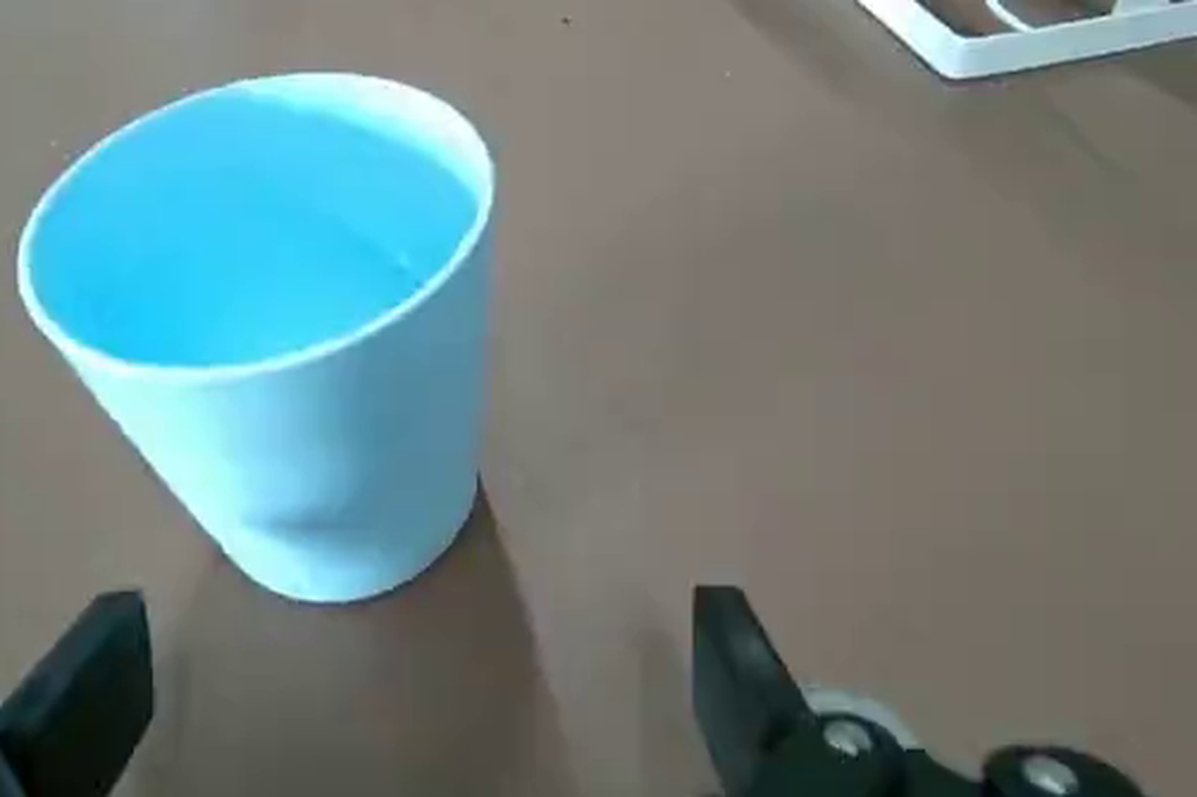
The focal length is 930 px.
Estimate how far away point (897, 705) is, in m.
0.16
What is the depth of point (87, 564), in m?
0.20
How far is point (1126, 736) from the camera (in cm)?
15.5
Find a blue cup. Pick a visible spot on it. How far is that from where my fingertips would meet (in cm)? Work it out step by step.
Where the fingertips would meet: pixel (429, 595), depth ≈ 15.6 cm
Blue cup: pixel (251, 268), depth ≈ 19.5 cm
Forward = object depth − fingertip depth = 19.5 − 15.6 = 3.9 cm
Right of the fingertips ≈ -4.0 cm
Down from the fingertips ≈ -5.5 cm
Straight-line distance = √(forward² + right² + down²) = √(3.9² + (-4.0)² + (-5.5)²) = 7.8 cm
